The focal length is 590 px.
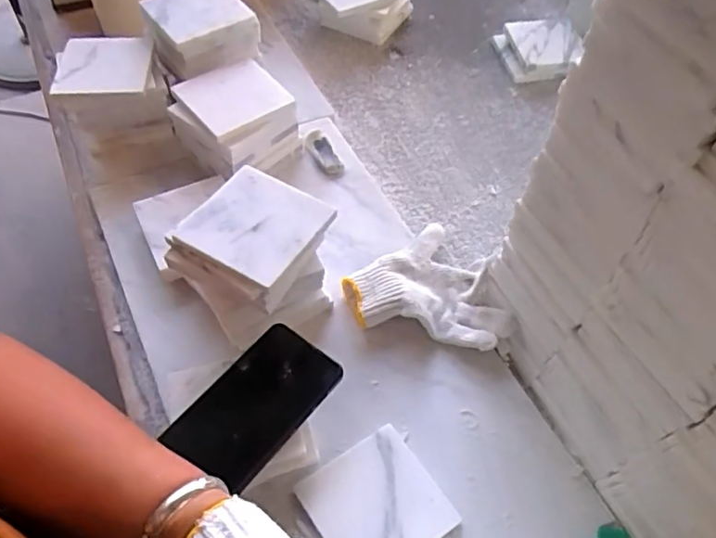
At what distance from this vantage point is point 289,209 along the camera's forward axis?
1.685 ft

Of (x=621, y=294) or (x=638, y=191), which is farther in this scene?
(x=621, y=294)

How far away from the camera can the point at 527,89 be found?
818 mm

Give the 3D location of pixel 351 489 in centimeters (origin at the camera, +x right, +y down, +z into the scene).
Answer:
(-0.5, 18.2, 47.7)

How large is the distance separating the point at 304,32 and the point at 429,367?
576 millimetres

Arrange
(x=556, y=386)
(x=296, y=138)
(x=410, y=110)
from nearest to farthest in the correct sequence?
1. (x=556, y=386)
2. (x=296, y=138)
3. (x=410, y=110)

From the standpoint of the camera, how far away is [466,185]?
722mm

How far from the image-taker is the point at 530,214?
46.8 centimetres

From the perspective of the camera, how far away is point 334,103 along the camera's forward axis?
805 mm

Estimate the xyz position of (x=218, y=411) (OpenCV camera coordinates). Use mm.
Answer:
(-112, 115, 470)

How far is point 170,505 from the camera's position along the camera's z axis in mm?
308

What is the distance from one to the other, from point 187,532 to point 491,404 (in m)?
0.324

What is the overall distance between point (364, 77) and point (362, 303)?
405mm

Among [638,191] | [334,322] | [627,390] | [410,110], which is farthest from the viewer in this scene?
[410,110]

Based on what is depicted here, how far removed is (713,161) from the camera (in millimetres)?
315

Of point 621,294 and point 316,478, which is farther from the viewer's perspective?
point 316,478

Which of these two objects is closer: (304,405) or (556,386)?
(304,405)

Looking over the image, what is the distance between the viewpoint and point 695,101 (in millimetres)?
310

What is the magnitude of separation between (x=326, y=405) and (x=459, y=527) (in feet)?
0.495

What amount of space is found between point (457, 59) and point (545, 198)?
0.483 meters

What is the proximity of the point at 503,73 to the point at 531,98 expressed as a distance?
2.86 inches

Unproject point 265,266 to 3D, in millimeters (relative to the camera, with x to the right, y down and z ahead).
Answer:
(-74, -1, 472)

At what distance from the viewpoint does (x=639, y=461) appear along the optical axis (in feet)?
1.482
